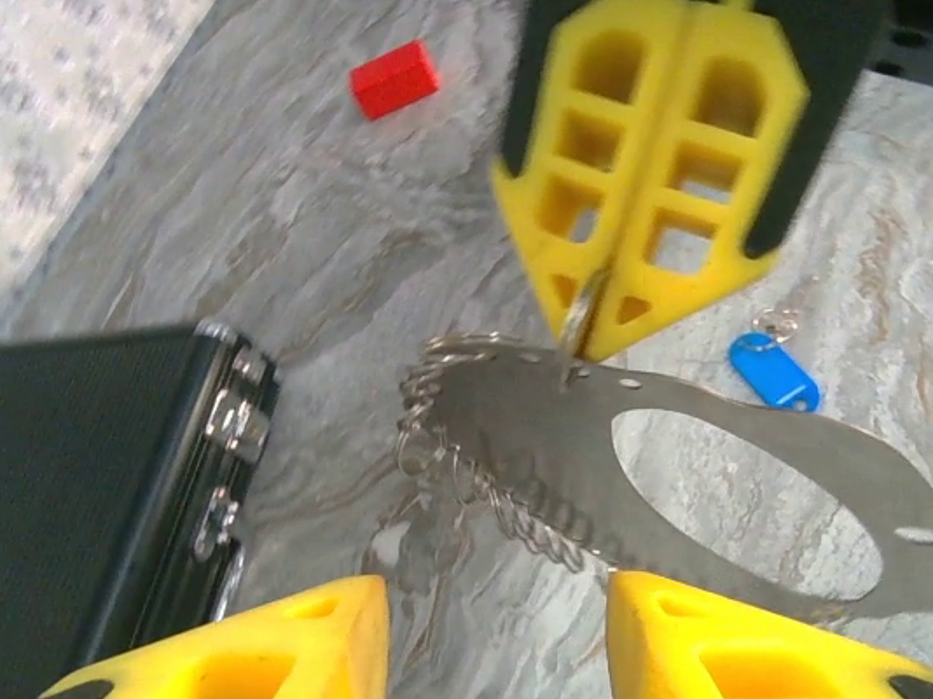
If the next step is grabbing the blue key at (764, 364), which way, right or left in the camera image, should the gripper head?
right

To get rid of the blue key at (764, 364) with a single half-width crop, which side should I cut away, right or left?
right

